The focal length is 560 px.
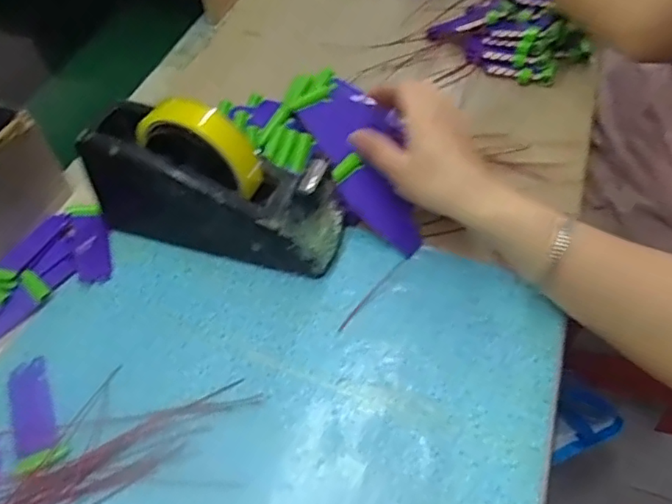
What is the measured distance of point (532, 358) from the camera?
0.389 metres

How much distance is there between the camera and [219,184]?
400 mm

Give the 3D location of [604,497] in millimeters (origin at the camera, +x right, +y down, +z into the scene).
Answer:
(514, 470, 1078)

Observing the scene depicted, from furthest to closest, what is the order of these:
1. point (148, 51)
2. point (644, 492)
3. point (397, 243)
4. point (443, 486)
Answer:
point (644, 492) > point (148, 51) > point (397, 243) > point (443, 486)

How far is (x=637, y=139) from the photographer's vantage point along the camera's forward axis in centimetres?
66.8

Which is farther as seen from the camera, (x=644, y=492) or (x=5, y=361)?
(x=644, y=492)

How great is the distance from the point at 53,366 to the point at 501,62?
493 millimetres

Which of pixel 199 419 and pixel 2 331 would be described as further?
pixel 2 331

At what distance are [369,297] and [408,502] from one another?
0.146 meters

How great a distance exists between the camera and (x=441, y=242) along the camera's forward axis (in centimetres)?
44.6

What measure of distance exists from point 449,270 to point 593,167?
365mm

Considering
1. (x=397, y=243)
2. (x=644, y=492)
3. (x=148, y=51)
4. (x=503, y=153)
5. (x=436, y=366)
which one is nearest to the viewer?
(x=436, y=366)

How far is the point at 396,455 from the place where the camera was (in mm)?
351

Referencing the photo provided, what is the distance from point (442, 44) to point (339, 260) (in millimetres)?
299

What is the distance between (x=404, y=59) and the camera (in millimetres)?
594

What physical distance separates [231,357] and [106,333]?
0.094 m

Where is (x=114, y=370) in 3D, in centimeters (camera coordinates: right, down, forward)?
(-15.3, 8.2, 38.9)

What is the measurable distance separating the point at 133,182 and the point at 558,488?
1.034m

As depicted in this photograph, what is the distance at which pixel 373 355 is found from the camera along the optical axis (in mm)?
395

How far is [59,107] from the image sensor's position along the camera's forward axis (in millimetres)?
866

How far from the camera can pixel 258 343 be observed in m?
0.401

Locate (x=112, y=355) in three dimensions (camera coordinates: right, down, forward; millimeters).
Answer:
(-156, 72, 395)
